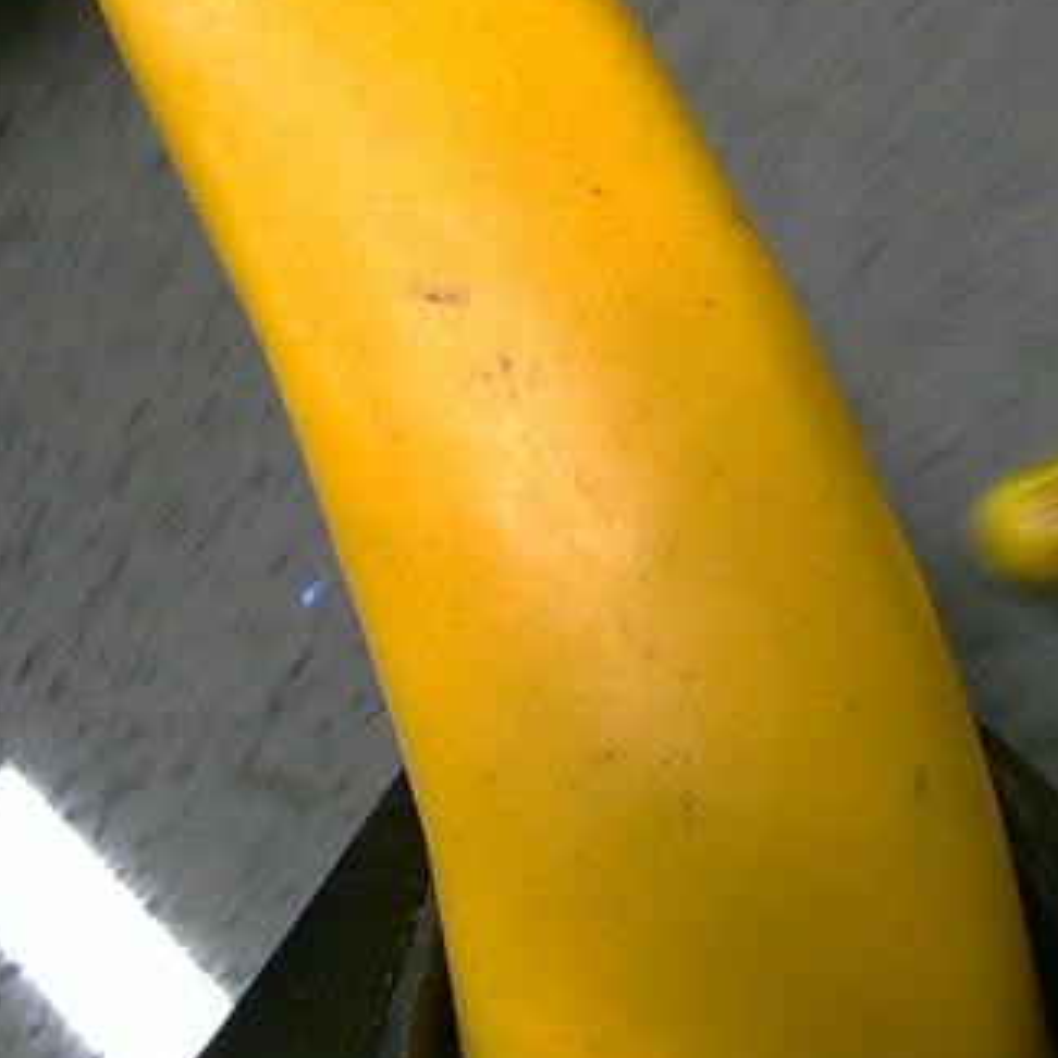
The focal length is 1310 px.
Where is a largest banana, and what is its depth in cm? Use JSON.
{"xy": [749, 1004], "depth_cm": 6.5}
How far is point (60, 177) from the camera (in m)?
0.218
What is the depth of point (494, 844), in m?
0.069
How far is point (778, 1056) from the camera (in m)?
0.065
